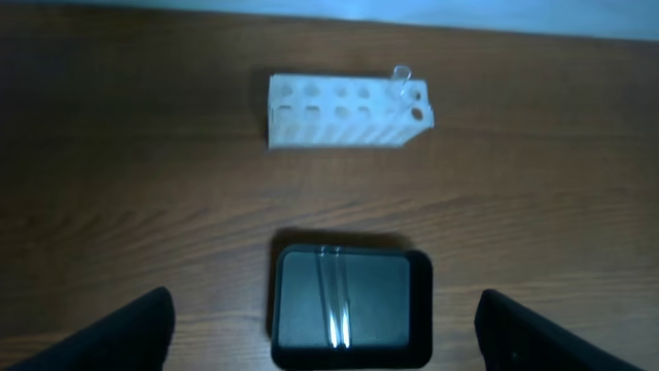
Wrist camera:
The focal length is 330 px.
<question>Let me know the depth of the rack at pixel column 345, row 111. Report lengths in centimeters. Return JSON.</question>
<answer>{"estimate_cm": 36.0}</answer>
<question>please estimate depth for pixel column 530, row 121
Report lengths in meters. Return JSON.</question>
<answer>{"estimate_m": 0.512}</answer>
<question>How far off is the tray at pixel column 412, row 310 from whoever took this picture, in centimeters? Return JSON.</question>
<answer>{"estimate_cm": 41.7}</answer>
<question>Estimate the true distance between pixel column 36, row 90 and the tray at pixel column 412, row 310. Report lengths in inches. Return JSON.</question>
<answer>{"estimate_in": 20.5}</answer>
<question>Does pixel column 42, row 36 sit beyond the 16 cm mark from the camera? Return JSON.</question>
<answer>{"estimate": true}</answer>
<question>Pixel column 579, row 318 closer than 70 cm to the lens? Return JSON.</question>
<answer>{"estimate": true}</answer>
